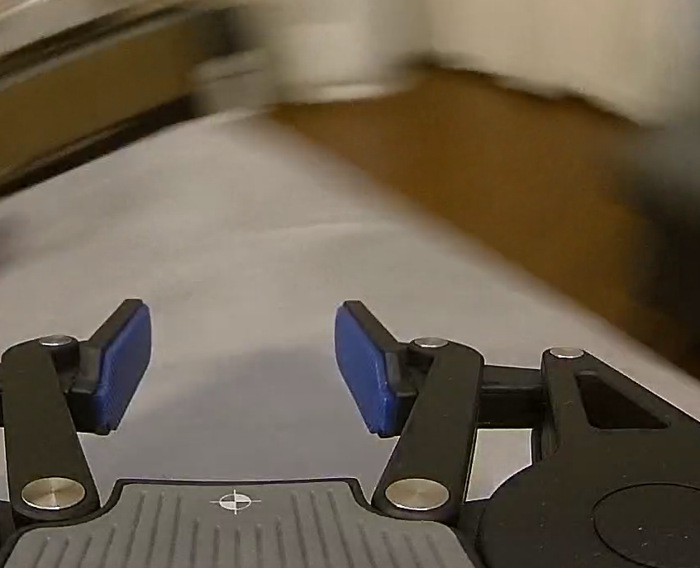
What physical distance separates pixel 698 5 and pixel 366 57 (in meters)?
0.94

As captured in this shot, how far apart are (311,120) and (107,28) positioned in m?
0.61

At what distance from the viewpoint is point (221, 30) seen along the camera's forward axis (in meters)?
1.54

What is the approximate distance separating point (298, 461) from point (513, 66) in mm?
1562

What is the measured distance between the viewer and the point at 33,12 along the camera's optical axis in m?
1.12

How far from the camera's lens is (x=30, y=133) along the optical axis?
1233mm

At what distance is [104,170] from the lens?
1.710ft

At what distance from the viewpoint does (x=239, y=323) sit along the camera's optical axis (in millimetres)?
344

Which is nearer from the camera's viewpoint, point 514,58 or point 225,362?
point 225,362

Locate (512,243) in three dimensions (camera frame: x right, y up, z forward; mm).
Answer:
(306, 67, 1132)

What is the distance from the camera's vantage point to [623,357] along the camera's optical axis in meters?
0.29

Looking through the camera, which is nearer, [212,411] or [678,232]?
[212,411]

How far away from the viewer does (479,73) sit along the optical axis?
1761mm

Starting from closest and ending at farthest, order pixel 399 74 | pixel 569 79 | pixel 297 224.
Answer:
1. pixel 297 224
2. pixel 569 79
3. pixel 399 74

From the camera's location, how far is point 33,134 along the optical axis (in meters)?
1.24

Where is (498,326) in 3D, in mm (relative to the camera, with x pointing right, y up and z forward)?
(78, -23, 318)

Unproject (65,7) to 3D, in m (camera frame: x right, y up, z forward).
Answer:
(-0.618, 0.603, 1.159)

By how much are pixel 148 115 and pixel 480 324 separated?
130.0cm

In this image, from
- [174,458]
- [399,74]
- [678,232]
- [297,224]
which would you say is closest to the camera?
[174,458]

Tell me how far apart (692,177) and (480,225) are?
2.048 feet

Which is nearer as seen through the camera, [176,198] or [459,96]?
[176,198]

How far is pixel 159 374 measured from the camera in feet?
1.04

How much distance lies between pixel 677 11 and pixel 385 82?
0.89m
